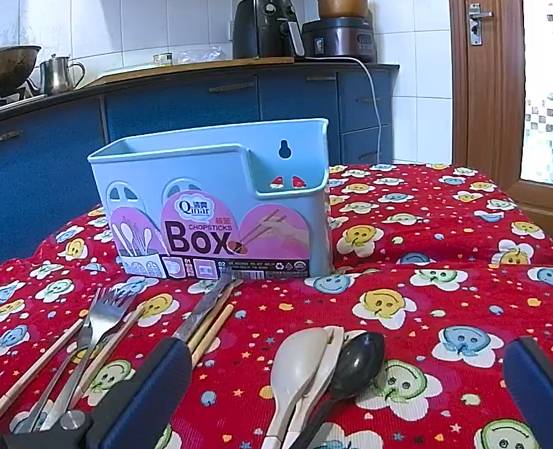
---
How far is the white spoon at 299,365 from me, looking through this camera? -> The camera is 6.9 inches from the white spoon at 299,365.
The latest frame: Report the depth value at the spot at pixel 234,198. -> It's 10.3 inches away.
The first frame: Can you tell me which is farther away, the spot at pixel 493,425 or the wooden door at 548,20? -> Looks like the wooden door at 548,20.
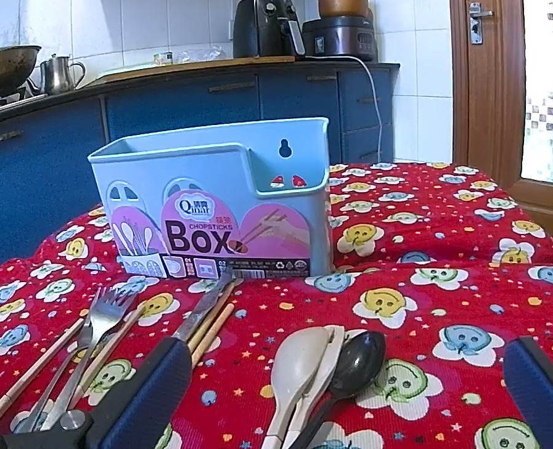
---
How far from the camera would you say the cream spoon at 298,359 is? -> The camera is 7.1 inches from the cream spoon at 298,359.
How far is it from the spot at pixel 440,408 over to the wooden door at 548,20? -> Just about 59.3 inches.
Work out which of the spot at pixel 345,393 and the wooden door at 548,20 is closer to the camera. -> Closer: the spot at pixel 345,393
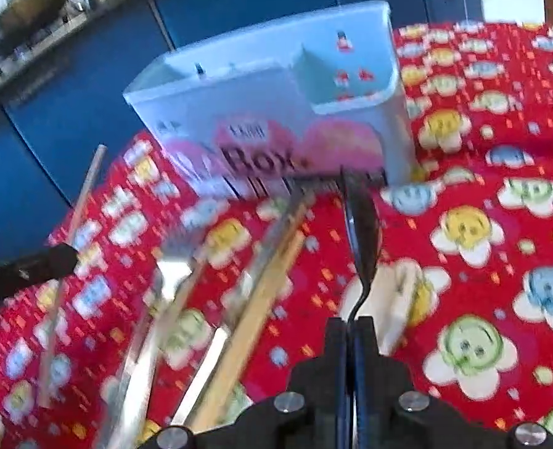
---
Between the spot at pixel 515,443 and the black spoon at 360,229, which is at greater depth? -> The black spoon at 360,229 is the more distant one.
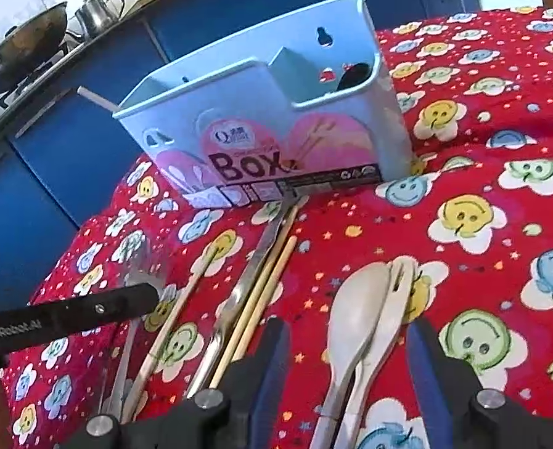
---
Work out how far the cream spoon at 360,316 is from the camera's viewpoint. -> Approximately 6.2 inches.
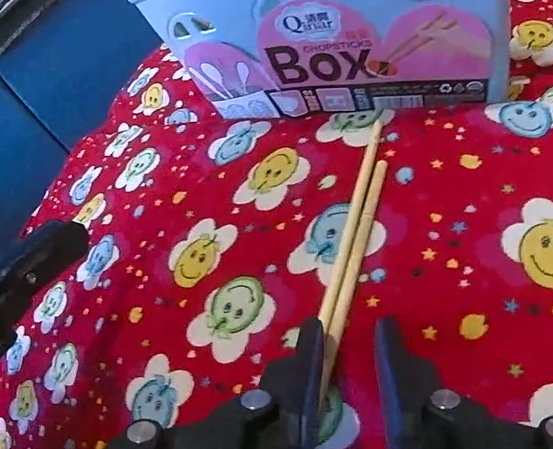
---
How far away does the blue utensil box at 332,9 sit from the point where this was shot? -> Around 5.7 inches.
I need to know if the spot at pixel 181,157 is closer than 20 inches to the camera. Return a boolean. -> True
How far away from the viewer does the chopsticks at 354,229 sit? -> That's 6.0 inches.
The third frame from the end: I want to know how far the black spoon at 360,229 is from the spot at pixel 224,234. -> Just about 6.4 inches.
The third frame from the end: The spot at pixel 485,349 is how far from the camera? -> The depth is 5.5 inches.
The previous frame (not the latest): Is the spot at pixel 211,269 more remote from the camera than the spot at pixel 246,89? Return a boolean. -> True
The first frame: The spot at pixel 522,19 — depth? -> Estimated at 41.6 inches.
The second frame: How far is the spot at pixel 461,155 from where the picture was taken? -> 56.6 inches or so.
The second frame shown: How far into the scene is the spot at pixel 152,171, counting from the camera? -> Estimated at 10.5 inches.
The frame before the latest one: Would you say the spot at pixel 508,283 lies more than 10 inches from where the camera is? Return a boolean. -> False
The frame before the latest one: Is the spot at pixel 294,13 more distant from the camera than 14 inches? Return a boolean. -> False
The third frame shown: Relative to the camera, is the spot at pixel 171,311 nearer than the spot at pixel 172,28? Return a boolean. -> True
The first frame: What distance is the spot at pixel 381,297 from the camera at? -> Roughly 9.3 inches from the viewpoint.
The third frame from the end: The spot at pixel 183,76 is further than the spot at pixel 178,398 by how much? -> I'd say 4.3 inches.
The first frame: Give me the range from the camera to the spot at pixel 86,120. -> It's about 29.7 inches away.
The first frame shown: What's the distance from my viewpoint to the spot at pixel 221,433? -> Its depth is about 6.0 inches.
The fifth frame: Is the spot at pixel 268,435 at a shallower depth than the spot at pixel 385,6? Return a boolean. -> True
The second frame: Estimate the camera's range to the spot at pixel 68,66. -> Estimated at 40.2 inches.
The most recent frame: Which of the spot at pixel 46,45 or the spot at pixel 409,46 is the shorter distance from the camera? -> That would be the spot at pixel 409,46.
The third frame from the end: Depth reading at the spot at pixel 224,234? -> About 10.6 inches.
